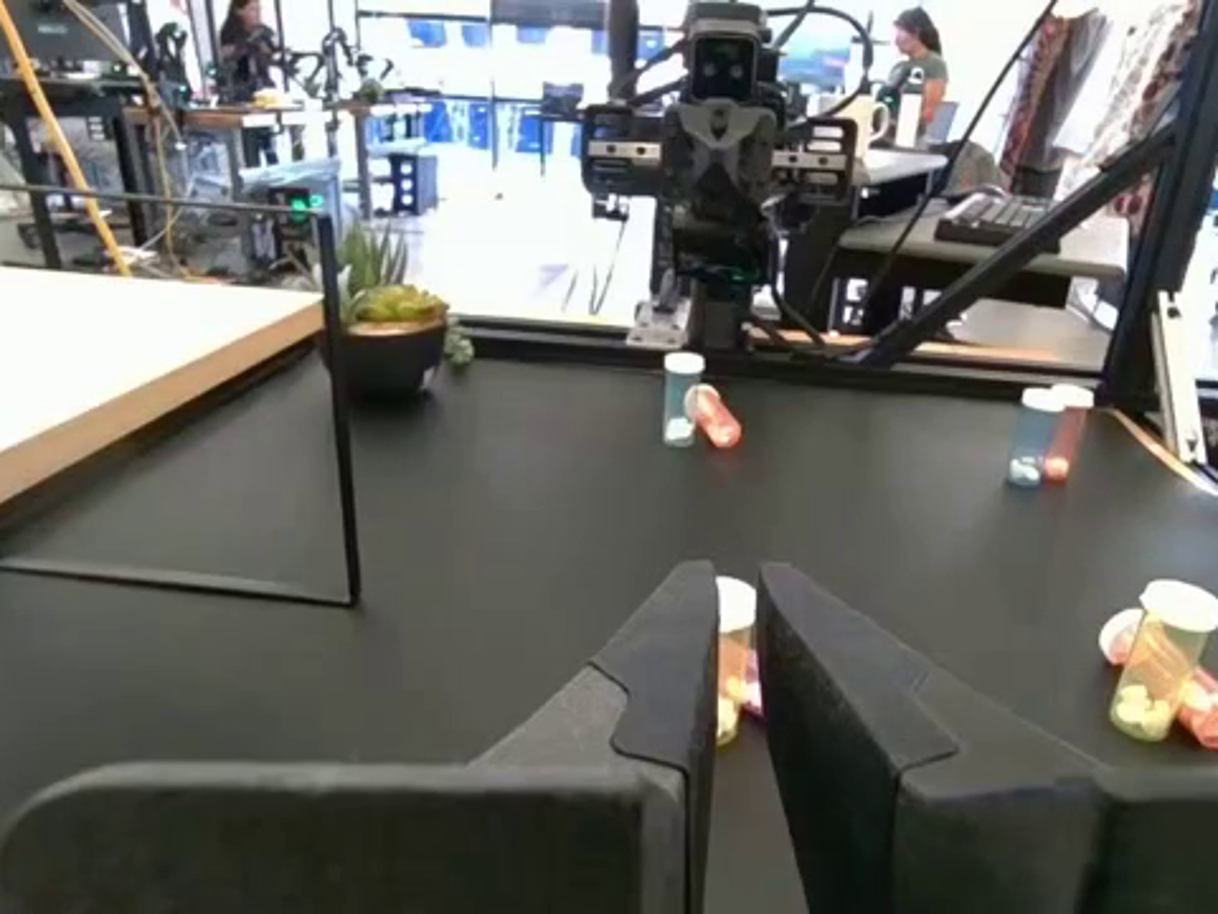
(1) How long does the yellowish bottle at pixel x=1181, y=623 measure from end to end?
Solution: 6.8 centimeters.
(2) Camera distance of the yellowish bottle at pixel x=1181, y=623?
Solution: 30.8 centimeters.
